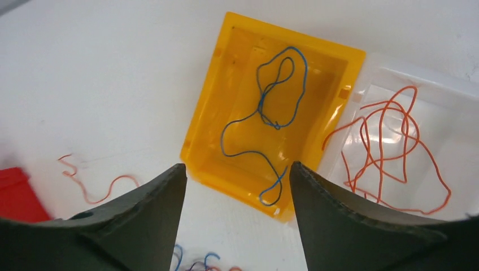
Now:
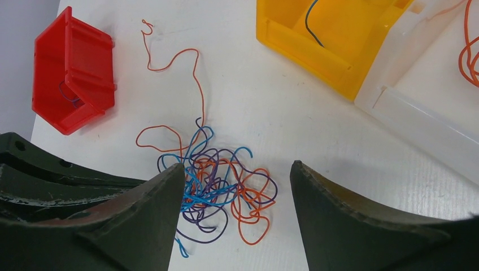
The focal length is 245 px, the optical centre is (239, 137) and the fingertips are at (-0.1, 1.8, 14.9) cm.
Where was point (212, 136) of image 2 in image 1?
[183, 252]
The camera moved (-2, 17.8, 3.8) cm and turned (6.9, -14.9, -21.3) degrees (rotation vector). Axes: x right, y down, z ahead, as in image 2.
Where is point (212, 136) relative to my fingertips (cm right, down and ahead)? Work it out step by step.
Match in image 1: (183, 252)
Lens distortion: small
Corrected for the turn = (183, 252) rotated by (-6.9, 14.9, 21.3) degrees = (201, 266)
Shift in y = 266 - 136 = 130 px
Pixels from centre = 266 - 137 = 129 px
Depth = (focal length * move down - pixels from centre * move ahead) / shift = (245 * 17.8 - 129 * 3.8) / 130 = (4361 - 490.2) / 130 = 3870.8 / 130 = 29.8 cm
Right of the camera = (x - centre x) * depth / focal length = (212 - 239) * 29.8 / 245 = -3.3 cm
Down from the camera = (y - centre y) * depth / focal length = (136 - 137) * 29.8 / 245 = -0.1 cm
From the fingertips = (right, down, depth) - fingertips = (-3.3, -0.1, 29.8) - (-0.1, 1.8, 14.9) = (-3.2, -1.9, 14.9) cm
Would closing now pinch that exact spot? no
